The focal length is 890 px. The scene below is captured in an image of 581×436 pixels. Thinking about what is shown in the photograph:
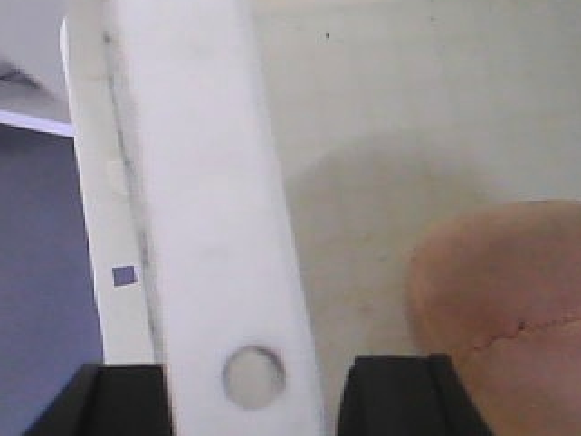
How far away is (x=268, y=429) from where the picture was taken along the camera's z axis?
0.258ft

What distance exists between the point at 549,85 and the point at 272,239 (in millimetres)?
297

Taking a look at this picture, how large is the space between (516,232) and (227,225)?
0.206m

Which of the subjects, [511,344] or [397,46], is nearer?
[511,344]

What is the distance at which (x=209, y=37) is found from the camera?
0.084 m

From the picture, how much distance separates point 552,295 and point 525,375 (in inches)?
0.94

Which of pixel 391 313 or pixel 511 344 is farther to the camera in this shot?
pixel 391 313

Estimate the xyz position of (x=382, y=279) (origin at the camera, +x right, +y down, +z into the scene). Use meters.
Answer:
(0.032, 0.022, 0.317)

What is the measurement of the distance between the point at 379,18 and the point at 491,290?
0.424 feet

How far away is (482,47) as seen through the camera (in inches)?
13.83

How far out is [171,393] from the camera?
0.254 ft

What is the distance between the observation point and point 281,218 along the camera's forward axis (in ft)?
0.267

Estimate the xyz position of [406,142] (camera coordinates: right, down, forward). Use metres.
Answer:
(0.043, -0.029, 0.336)

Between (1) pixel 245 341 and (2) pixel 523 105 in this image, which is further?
(2) pixel 523 105

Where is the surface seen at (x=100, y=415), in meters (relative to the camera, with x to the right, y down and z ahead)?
(-0.020, 0.021, 0.095)

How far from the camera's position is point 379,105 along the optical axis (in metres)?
0.337

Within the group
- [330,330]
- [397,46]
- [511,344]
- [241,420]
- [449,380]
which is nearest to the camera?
[241,420]

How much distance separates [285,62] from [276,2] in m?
0.022

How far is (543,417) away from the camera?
0.824ft

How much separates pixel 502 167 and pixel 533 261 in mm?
87

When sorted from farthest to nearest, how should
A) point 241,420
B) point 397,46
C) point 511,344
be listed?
point 397,46
point 511,344
point 241,420

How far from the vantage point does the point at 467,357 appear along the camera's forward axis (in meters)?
0.261

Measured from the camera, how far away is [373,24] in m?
0.343
